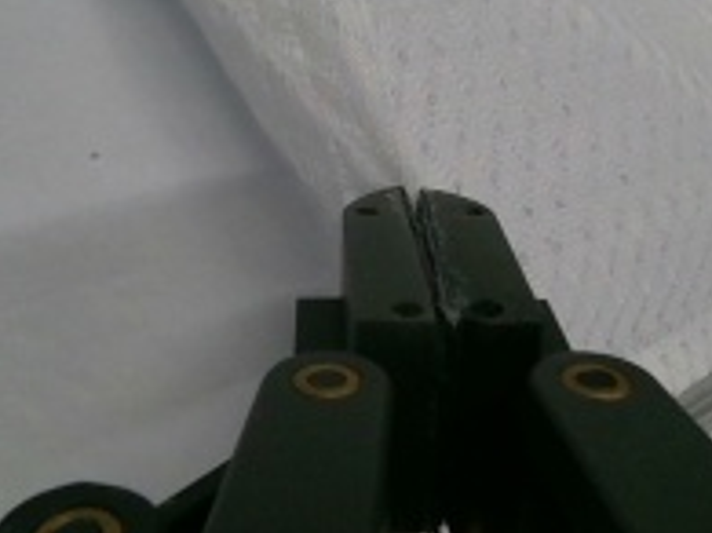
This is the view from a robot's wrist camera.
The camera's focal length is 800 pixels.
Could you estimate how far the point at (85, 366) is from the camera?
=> 0.127 m
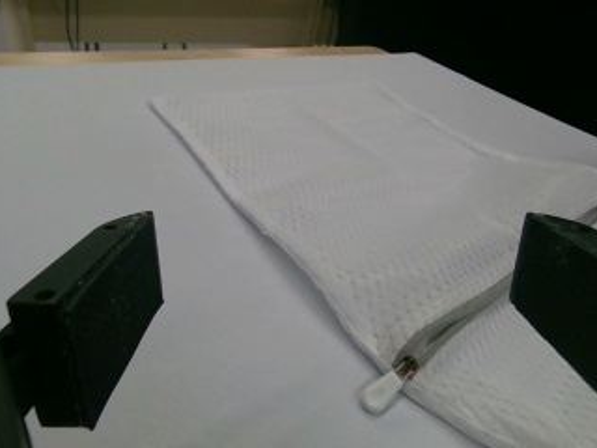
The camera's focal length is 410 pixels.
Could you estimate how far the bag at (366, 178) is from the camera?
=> 0.329 m
